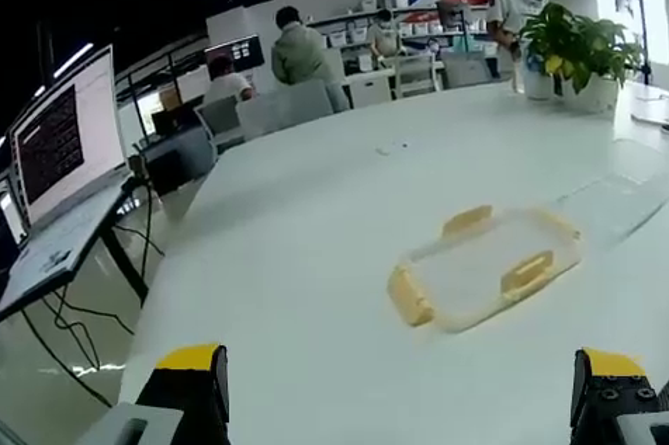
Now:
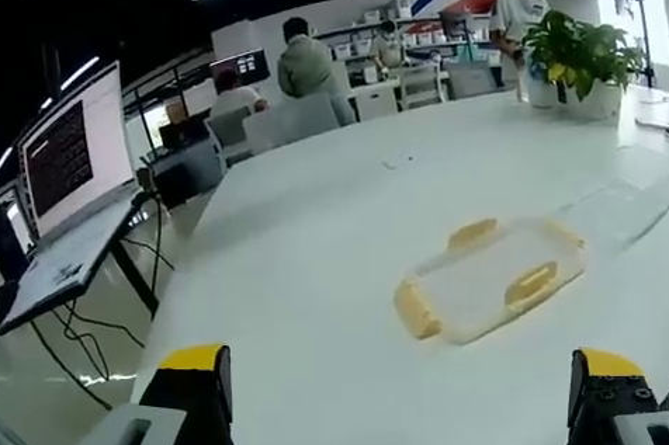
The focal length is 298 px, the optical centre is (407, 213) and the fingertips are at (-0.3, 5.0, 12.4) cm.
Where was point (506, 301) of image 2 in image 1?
[502, 289]
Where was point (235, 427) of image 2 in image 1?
[230, 426]
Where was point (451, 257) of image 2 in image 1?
[446, 244]
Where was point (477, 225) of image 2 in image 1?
[472, 212]
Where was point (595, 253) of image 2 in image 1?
[591, 244]
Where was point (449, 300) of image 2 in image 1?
[443, 287]
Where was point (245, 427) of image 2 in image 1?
[238, 420]
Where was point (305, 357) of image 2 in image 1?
[298, 345]
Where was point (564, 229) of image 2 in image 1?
[559, 220]
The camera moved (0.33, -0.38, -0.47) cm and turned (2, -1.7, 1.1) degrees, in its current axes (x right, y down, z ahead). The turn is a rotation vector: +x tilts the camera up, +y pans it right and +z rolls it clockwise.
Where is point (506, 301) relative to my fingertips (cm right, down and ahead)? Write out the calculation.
Same point in image 1: (502, 289)
Lens distortion: small
Without the rotation = (502, 289) rotated by (-2, 1.7, -1.1) degrees = (514, 299)
Shift in x = 514 - 506 = 8 px, too small to triangulate
Depth by eye ≈ 23.2 cm
Right of the camera ≈ 8.3 cm
Down from the camera ≈ 7.4 cm
From the fingertips = (right, down, depth) - fingertips = (8.3, 7.4, 23.2) - (-0.3, 5.0, 12.4) = (8.6, 2.4, 10.8) cm
Between the fingers? no
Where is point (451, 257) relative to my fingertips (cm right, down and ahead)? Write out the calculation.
Same point in image 1: (446, 244)
Lens distortion: small
Without the rotation = (446, 244) rotated by (-2, 1.7, -1.1) degrees = (456, 254)
Shift in x = 456 - 451 = 5 px, too small to triangulate
Depth by eye ≈ 31.7 cm
Right of the camera ≈ 4.8 cm
Down from the camera ≈ 4.8 cm
From the fingertips = (right, down, depth) - fingertips = (4.8, 4.8, 31.7) - (-0.3, 5.0, 12.4) = (5.1, -0.2, 19.3) cm
Between the fingers? no
